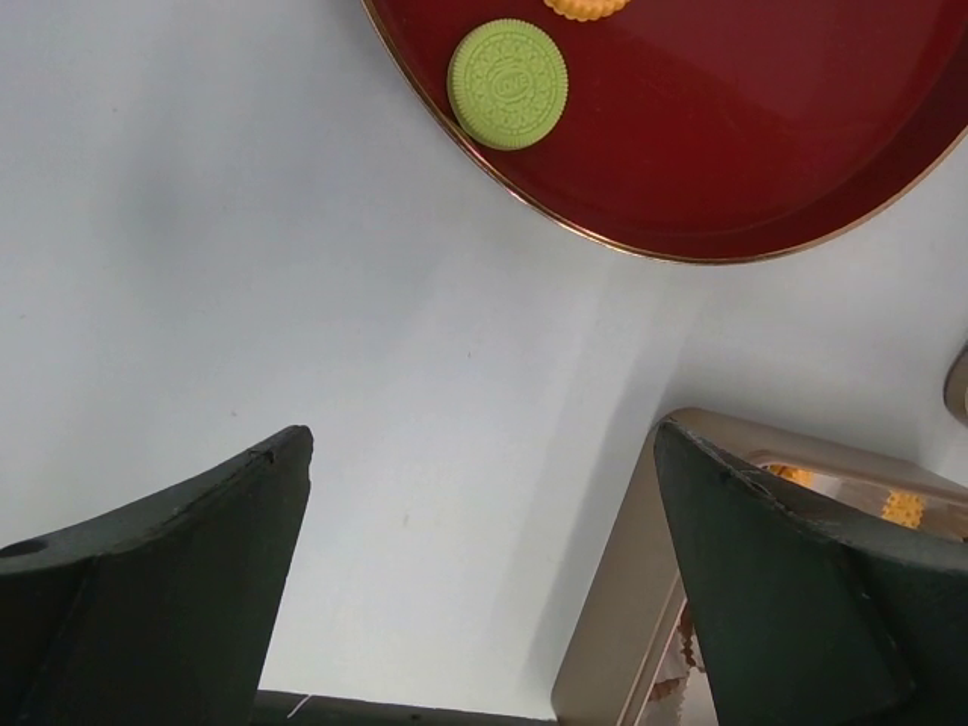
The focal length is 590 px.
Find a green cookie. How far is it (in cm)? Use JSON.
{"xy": [507, 85], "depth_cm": 21.4}
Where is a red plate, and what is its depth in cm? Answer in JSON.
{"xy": [726, 136], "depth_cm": 24.6}
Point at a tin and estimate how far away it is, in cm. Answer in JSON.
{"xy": [613, 607], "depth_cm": 27.1}
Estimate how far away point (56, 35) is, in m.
0.186
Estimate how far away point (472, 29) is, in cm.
21.2
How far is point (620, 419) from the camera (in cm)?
27.3
